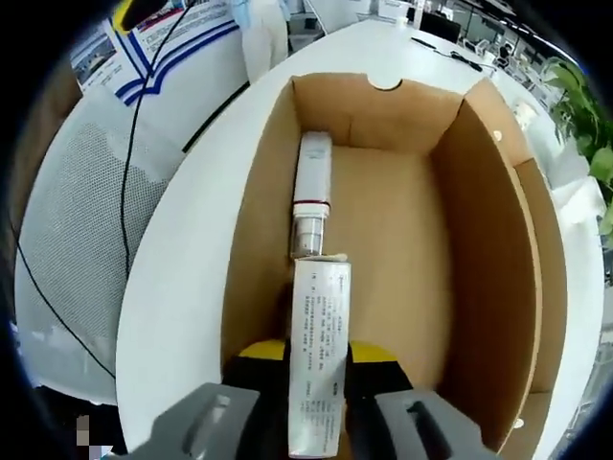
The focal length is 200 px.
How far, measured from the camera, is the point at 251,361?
74 mm

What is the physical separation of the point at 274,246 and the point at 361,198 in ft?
0.31

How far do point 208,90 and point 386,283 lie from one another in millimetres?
1830

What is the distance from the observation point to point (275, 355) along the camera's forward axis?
0.08 meters

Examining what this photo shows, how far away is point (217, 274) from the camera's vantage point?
0.546 ft

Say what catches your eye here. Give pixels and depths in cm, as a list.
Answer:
- box (488, 241): 10.5 cm

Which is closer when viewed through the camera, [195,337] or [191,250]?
[195,337]

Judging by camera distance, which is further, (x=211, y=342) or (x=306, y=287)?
(x=211, y=342)

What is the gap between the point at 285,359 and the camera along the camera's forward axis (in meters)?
0.08

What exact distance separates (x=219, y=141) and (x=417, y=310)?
292mm

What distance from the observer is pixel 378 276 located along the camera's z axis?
0.503 feet

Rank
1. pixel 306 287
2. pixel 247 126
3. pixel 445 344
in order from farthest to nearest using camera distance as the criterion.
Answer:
1. pixel 247 126
2. pixel 445 344
3. pixel 306 287

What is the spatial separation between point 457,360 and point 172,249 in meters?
0.29

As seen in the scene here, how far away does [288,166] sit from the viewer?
141 mm

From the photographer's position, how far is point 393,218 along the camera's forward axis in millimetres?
166

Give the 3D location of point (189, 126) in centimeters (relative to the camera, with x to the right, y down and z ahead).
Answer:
(-97.9, -91.3, 110.9)

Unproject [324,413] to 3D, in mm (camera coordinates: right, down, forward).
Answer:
(3, 79, 71)

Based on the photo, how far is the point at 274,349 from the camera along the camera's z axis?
0.09m
